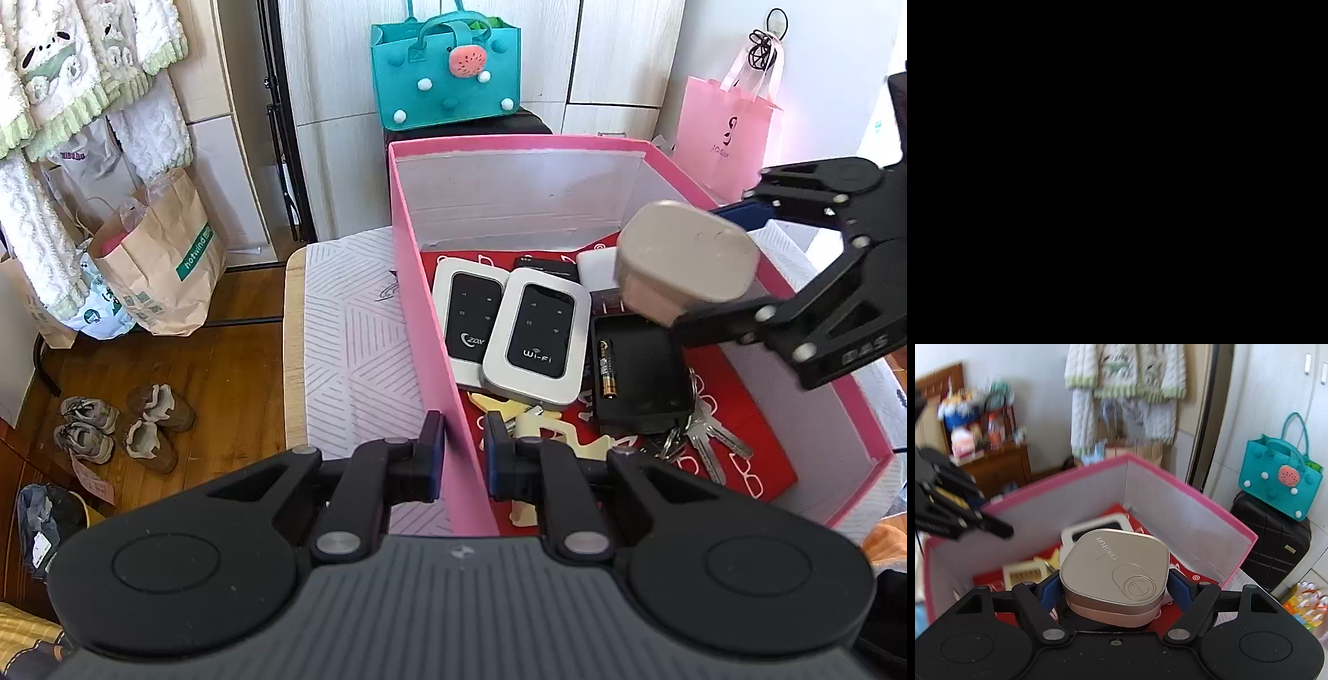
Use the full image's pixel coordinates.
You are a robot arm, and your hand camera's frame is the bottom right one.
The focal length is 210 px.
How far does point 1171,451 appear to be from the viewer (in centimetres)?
122.5

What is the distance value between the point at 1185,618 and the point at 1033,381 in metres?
1.48

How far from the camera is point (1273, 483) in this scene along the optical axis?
23.06 inches

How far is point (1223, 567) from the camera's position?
0.754ft

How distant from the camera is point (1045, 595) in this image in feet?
0.31

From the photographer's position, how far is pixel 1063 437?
57.58 inches

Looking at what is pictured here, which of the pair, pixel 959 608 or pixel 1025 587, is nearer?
pixel 959 608

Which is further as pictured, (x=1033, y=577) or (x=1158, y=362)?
(x=1158, y=362)

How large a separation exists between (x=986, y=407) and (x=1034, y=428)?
411 mm

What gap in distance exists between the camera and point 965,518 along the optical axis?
0.15m

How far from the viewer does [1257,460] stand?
23.65 inches

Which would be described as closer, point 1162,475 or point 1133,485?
point 1162,475

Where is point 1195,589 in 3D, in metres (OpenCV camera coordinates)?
(0.037, 0.038, 0.095)

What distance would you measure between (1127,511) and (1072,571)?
220 millimetres

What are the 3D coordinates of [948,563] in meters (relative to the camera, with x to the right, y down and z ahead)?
(-0.195, 0.054, 0.174)

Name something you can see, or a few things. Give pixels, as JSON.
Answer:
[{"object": "champagne-gold compact case", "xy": [1114, 572]}]

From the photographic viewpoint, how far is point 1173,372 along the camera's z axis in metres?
0.81

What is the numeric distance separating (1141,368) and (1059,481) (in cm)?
82.3
